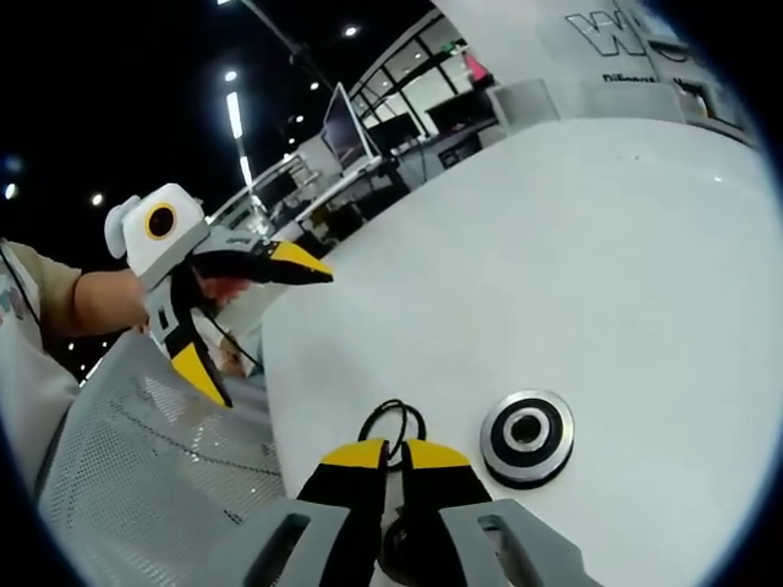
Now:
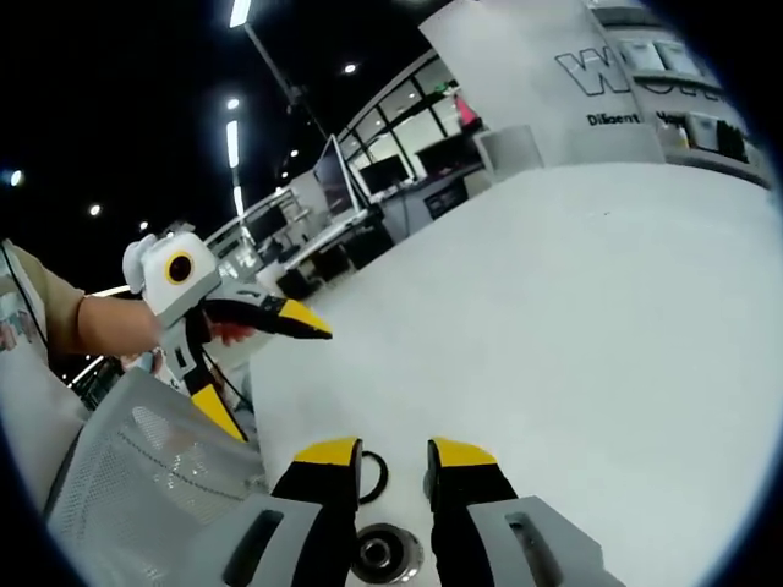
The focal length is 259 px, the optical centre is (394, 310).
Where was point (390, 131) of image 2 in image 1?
[398, 91]
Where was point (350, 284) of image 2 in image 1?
[361, 234]
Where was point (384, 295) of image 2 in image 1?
[401, 238]
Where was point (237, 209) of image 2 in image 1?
[246, 179]
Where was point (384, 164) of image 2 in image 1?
[395, 121]
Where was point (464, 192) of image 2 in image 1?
[478, 146]
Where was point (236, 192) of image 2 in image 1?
[243, 162]
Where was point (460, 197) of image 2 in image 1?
[474, 150]
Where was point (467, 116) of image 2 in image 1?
[478, 73]
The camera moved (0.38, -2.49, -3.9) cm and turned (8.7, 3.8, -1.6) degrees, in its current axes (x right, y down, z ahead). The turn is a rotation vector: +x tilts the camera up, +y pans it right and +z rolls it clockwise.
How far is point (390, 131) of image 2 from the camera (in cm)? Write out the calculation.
Same point in image 1: (398, 91)
Lens distortion: too large to triangulate
Estimated depth ≈ 305.4 cm
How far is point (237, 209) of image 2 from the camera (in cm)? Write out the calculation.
Same point in image 1: (246, 179)
Lens distortion: too large to triangulate
Estimated depth ≈ 353.9 cm
